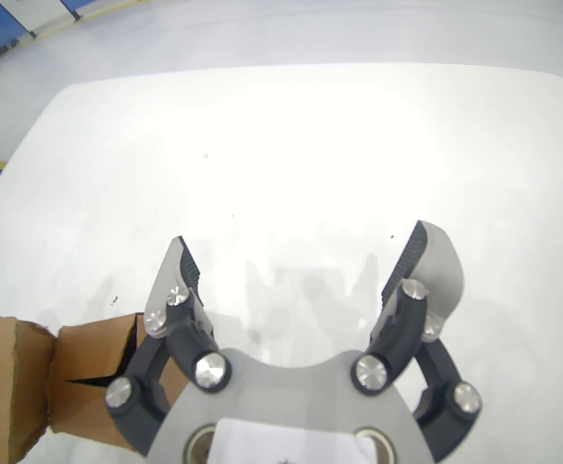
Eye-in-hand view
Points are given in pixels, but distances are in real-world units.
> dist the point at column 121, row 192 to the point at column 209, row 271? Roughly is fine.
~8 inches
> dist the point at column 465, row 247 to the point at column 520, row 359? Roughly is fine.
~4 inches
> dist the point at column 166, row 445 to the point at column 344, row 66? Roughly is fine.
~16 inches
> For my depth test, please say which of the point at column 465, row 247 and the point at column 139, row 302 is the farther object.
the point at column 139, row 302
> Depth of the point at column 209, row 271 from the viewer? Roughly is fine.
~9 inches
